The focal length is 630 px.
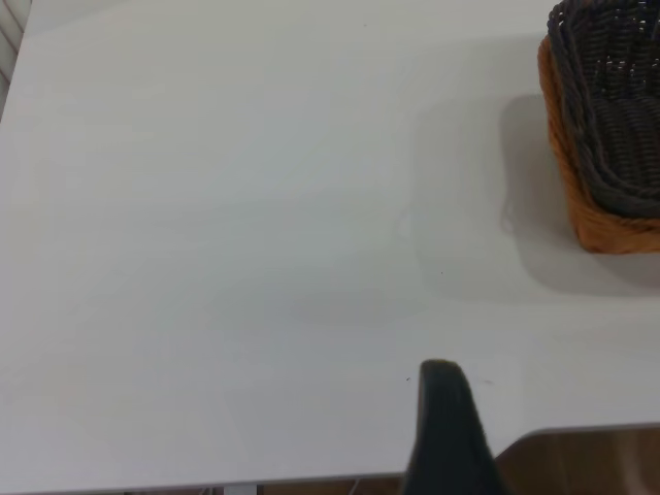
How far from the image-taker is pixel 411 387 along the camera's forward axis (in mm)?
488

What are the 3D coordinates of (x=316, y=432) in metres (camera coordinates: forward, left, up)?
(0.472, 0.016, -0.132)

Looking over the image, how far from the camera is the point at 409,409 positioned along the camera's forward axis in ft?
1.572

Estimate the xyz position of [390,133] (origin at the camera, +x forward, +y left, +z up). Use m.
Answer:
(0.602, -0.051, 0.116)

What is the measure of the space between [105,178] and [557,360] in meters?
0.420

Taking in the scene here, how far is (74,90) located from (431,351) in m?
0.429

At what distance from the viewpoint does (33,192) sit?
0.573 metres

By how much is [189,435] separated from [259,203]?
20.8 centimetres

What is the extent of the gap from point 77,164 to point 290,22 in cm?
26.3

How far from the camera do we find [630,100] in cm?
56.3

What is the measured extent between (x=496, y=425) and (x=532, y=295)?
11.5cm

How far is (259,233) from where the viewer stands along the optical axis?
0.553 metres

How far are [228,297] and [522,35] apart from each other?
1.334 ft

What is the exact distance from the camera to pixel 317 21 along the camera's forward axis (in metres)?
0.669

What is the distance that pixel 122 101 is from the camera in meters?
0.621

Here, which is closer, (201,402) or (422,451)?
(422,451)

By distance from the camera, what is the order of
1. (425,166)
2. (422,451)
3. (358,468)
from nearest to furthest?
(422,451), (358,468), (425,166)

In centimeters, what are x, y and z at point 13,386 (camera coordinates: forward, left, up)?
(49.1, 24.8, -10.1)

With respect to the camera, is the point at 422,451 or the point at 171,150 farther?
the point at 171,150

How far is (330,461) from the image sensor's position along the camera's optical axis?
1.514 feet

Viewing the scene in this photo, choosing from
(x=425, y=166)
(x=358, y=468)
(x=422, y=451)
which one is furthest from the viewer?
(x=425, y=166)

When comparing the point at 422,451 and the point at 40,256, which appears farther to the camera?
the point at 40,256

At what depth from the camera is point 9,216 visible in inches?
22.12
